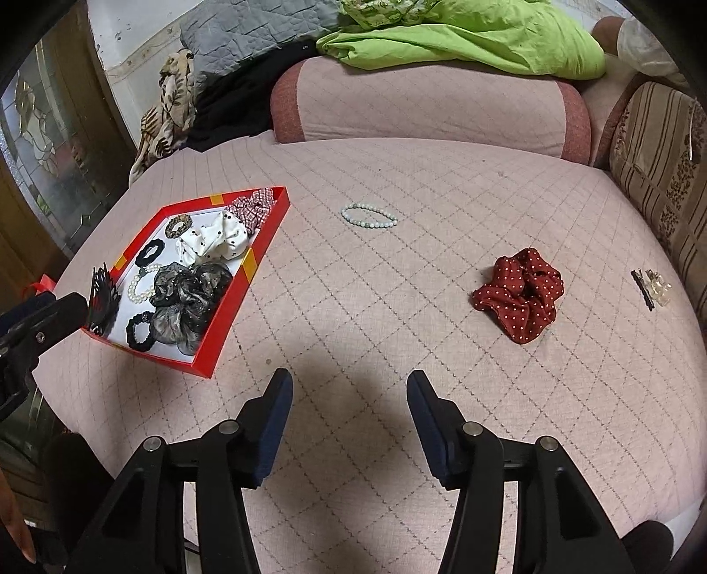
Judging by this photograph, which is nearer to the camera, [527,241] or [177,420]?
[177,420]

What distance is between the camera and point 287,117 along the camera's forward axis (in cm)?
52.4

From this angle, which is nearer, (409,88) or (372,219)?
(372,219)

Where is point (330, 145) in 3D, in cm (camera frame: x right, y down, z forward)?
(-3.8, -32.5, 48.5)

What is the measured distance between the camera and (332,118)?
0.51 metres

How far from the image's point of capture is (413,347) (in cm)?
21.4

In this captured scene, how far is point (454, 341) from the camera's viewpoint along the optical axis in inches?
8.31

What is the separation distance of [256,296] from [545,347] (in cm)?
28.1

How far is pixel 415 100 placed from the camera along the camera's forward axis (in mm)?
439

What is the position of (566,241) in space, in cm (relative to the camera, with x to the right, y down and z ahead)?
(27.8, -8.1, 25.6)

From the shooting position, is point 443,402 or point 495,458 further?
point 443,402

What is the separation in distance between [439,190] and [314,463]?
0.35m

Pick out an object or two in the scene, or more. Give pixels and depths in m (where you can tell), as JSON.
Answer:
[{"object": "small clear hair clip", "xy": [652, 289]}, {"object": "red polka-dot fabric scrunchie", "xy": [522, 294], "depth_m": 0.204}, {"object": "pale bead bracelet", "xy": [369, 215]}]

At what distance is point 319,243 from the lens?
30.4 centimetres

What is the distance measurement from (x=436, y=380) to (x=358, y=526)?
12.2 centimetres

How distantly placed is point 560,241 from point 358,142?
413 mm

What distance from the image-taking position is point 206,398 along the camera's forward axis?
20.2 centimetres

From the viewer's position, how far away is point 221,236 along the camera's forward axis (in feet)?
0.80
